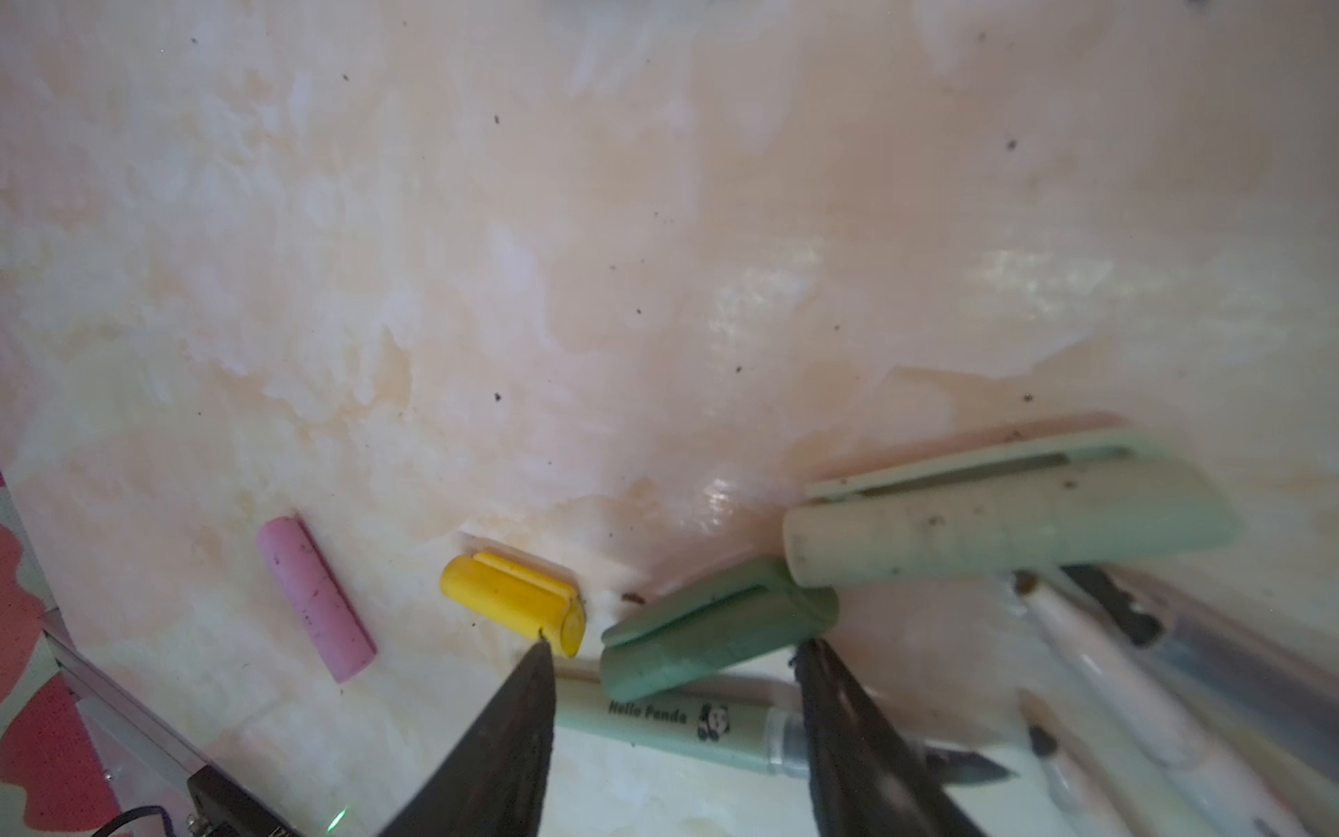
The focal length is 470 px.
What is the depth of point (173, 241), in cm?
15.3
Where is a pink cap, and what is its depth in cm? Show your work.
Location: (346, 649)
Edges: (271, 520), (358, 671)
Size in pixels = sqrt((358 - 271)^2 + (671 - 520)^2) = 174 px
Real size ≈ 5.8 cm
Distance = focal length * real size / size in pixels = 470 * 5.8 / 174 = 15.7 cm
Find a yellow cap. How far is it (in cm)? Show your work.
Location: (532, 602)
Edges: (450, 563), (584, 628)
Size in pixels = sqrt((584 - 450)^2 + (628 - 563)^2) = 149 px
Real size ≈ 4.1 cm
Distance = focal length * real size / size in pixels = 470 * 4.1 / 149 = 12.9 cm
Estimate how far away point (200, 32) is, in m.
0.123
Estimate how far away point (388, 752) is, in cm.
19.1
